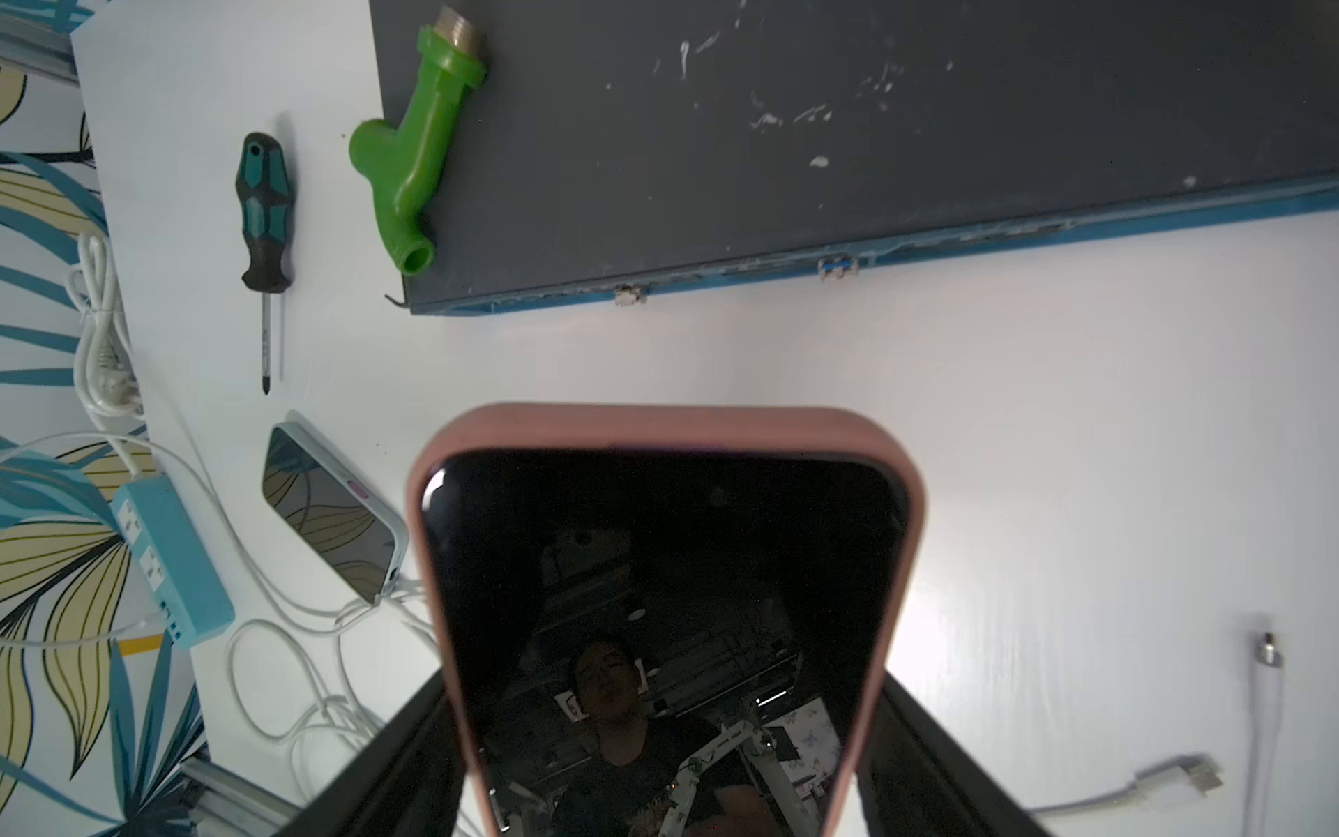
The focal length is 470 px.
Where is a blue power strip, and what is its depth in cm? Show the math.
Pixel: (160, 536)
Edges: (134, 482), (210, 637)
Size in the image = √((210 - 134)² + (637 - 482)²) = 173 px
True size ≈ 16.1 cm
Distance = focal length · true size / size in the image = 470 · 16.1 / 173 = 43.7 cm
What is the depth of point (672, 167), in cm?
18.8
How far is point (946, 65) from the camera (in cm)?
14.9
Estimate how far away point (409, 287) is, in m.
0.251
